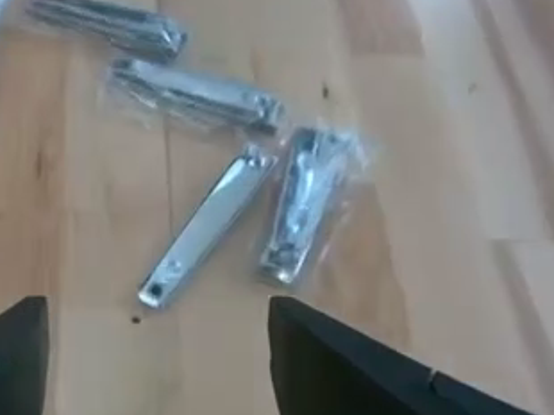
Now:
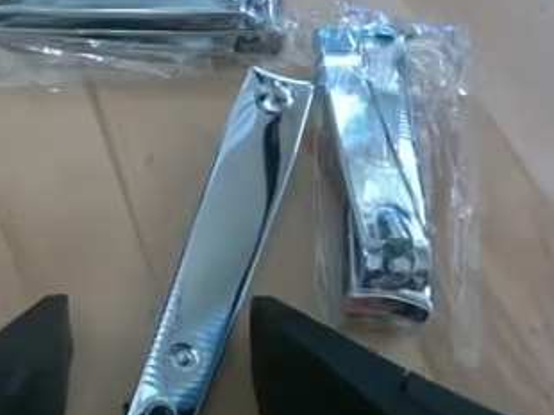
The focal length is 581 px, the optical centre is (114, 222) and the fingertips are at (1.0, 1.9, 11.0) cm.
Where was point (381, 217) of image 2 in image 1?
[286, 231]
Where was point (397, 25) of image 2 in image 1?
[343, 137]
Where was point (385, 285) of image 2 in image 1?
[276, 261]
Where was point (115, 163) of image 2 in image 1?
[168, 171]
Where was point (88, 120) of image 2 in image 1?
[160, 146]
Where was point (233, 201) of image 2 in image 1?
[220, 205]
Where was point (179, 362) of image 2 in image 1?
[171, 270]
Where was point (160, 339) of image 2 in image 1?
[166, 257]
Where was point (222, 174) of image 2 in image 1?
[219, 191]
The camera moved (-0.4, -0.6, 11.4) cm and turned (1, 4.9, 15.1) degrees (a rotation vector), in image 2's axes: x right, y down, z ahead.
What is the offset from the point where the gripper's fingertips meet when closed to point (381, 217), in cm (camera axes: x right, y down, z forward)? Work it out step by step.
Same point in image 1: (286, 231)
Lens distortion: small
Without the rotation = (286, 231) rotated by (-1, -4.9, -15.1) degrees = (232, 203)
Shift in x = 232 - 381 = -149 px
Pixels from centre = 232 - 114 = 118 px
Depth = (focal length * move right - pixels from centre * move ahead) / shift = (581 * (-0.4) - 118 * 11.4) / (-149) = (-232.4 - 1345.2) / (-149) = -1577.6 / (-149) = 10.6 cm
Right of the camera = (x - centre x) * depth / focal length = (381 - 114) * 10.6 / 581 = 4.9 cm
Down from the camera = (y - centre y) * depth / focal length = (217 - 222) * 10.6 / 581 = -0.1 cm
From the fingertips = (right, down, depth) - fingertips = (4.9, -0.1, 10.6) - (1.0, 1.9, 11.0) = (3.9, -2.0, -0.4) cm
Is that point where the fingertips would close? no
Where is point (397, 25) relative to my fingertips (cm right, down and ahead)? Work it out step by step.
Same point in image 1: (343, 137)
Lens distortion: small
Without the rotation = (343, 137) rotated by (-1, -4.9, -15.1) degrees = (260, 101)
Shift in x = 260 - 397 = -137 px
Pixels from centre = 260 - 114 = 146 px
Depth = (focal length * move right - pixels from centre * move ahead) / shift = (581 * (-0.4) - 146 * 11.4) / (-137) = (-232.4 - 1664.4) / (-137) = -1896.8 / (-137) = 13.8 cm
Right of the camera = (x - centre x) * depth / focal length = (397 - 114) * 13.8 / 581 = 6.7 cm
Down from the camera = (y - centre y) * depth / focal length = (25 - 222) * 13.8 / 581 = -4.7 cm
From the fingertips = (right, down, depth) - fingertips = (6.7, -4.7, 13.8) - (1.0, 1.9, 11.0) = (5.7, -6.6, 2.8) cm
Is that point where the fingertips would close? no
